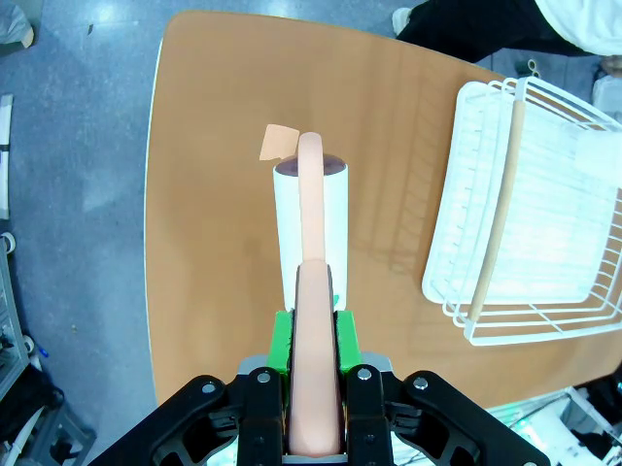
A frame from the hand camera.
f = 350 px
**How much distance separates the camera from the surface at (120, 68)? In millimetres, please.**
roughly 962 millimetres

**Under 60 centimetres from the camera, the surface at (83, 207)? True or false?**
false

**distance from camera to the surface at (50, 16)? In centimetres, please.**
roughly 84.0 centimetres

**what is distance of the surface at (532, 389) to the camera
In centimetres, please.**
roughly 61.0 centimetres

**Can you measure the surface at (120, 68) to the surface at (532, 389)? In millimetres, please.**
roughly 1472 millimetres

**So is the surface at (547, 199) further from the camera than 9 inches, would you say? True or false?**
true

